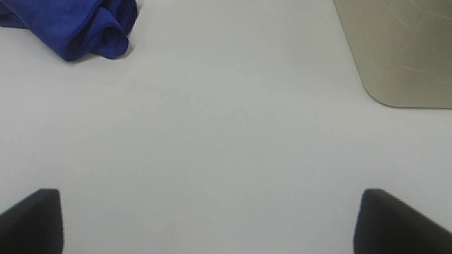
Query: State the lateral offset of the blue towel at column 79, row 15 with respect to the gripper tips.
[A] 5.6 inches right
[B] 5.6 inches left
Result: B
